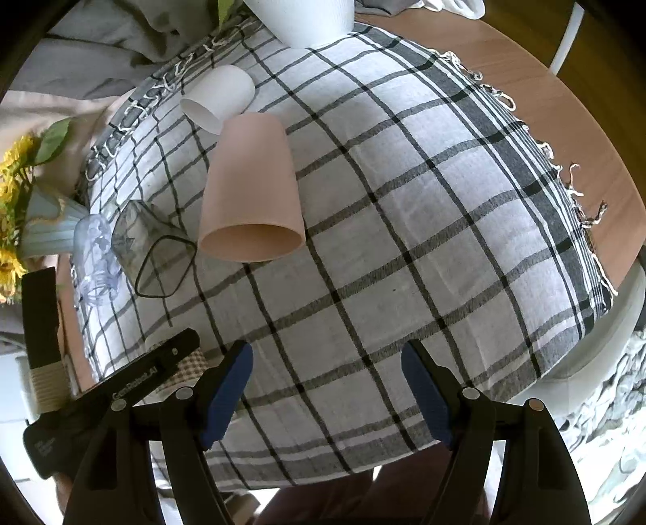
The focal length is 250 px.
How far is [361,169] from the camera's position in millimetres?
186

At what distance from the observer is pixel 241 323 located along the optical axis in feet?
0.66

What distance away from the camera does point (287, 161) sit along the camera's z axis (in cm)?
16.1

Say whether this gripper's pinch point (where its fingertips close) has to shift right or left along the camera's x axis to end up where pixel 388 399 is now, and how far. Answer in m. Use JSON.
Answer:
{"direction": "right", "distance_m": 0.045}

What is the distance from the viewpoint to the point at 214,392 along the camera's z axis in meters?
0.07

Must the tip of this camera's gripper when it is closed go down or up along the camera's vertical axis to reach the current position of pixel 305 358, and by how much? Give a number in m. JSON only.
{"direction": "down", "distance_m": 0.025}

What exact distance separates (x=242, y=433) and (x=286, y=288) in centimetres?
14.7

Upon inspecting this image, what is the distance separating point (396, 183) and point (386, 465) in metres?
0.24

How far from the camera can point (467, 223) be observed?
162 millimetres

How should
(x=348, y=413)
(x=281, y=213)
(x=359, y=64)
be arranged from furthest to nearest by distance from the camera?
(x=359, y=64)
(x=348, y=413)
(x=281, y=213)

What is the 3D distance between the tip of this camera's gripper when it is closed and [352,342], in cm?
5.2

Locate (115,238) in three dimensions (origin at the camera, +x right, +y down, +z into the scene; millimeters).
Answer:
(-223, -42, 190)

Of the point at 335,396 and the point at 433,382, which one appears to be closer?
the point at 433,382

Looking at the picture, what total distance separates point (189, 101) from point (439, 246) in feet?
0.92

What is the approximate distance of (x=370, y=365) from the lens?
17.2 cm

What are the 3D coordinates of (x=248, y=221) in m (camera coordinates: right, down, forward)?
(-0.042, -0.031, 0.129)

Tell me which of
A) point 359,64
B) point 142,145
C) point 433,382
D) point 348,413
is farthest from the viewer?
point 142,145

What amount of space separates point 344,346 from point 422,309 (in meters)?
0.06

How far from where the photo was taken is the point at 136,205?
188 mm

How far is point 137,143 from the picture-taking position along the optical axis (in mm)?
286

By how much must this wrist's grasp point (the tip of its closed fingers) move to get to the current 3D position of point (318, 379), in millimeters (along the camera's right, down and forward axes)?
(-7, 41, 51)

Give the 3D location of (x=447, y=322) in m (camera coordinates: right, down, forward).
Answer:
(0.086, 0.032, 0.160)

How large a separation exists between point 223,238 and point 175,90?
0.35 meters

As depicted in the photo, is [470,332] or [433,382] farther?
[470,332]

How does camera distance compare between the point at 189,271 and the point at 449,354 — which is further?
the point at 189,271

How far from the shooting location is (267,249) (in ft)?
0.63

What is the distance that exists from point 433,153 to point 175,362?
0.26 m
